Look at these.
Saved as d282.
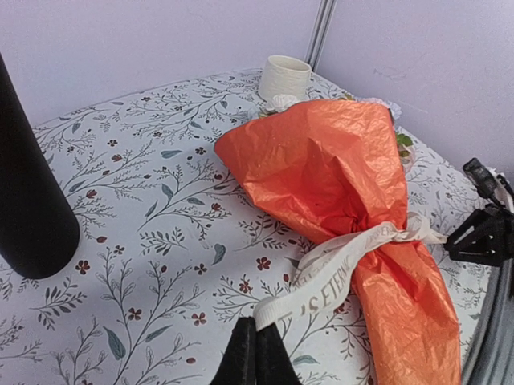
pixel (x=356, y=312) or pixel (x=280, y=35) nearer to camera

pixel (x=356, y=312)

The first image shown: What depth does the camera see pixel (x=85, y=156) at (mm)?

354mm

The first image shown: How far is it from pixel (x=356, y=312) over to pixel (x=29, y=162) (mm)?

344mm

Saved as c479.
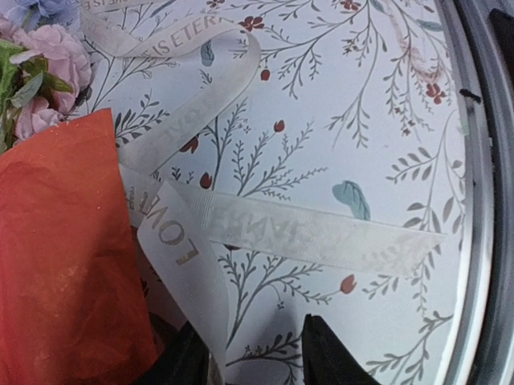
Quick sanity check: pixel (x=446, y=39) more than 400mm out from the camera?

nope

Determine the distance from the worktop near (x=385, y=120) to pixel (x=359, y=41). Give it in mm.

62mm

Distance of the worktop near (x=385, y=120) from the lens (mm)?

133mm

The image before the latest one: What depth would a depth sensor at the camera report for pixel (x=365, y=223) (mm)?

268mm

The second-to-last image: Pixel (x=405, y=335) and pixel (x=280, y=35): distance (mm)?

717mm

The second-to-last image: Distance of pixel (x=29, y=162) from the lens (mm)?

166mm

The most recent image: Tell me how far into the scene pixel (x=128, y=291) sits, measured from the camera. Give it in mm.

93mm

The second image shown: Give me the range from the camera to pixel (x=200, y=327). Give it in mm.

85mm

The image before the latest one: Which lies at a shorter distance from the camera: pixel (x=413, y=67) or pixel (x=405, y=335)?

pixel (x=405, y=335)

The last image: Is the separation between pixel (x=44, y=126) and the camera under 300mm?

yep

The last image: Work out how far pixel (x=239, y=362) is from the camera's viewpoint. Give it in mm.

108mm

